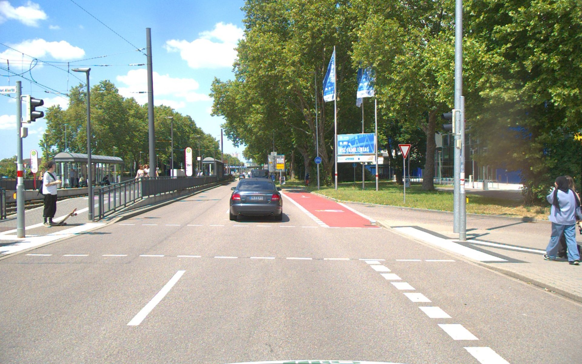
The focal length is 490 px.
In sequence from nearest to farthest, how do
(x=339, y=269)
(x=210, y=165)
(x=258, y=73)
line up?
(x=339, y=269)
(x=258, y=73)
(x=210, y=165)

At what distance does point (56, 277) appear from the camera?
7.07 meters

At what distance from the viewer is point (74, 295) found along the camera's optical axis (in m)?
6.15

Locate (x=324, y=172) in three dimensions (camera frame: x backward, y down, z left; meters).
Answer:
(-49.80, -0.60, -2.96)

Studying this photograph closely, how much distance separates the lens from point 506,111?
21967 millimetres

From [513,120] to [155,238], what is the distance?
17301mm

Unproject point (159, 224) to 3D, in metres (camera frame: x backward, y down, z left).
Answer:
(-15.10, 1.33, 4.22)

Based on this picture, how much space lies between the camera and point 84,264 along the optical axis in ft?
27.0

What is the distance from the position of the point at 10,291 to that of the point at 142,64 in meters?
21.9

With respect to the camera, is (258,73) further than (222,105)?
No

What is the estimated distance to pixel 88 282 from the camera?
6867 mm

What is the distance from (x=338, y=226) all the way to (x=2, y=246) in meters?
9.07

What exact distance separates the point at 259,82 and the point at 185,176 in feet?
34.6

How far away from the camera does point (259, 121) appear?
4818 centimetres

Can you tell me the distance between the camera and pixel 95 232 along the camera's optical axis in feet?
42.3

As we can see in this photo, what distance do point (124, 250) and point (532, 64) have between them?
17.1 metres

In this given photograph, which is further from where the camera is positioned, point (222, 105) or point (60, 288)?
point (222, 105)

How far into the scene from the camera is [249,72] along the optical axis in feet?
137

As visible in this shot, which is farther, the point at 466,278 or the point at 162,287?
the point at 466,278

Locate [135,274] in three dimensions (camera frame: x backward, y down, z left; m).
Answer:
(-7.47, 1.38, 2.45)

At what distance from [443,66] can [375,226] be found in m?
9.71

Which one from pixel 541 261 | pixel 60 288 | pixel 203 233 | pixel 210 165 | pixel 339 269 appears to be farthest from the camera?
pixel 210 165

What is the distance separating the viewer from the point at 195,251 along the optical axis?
978cm
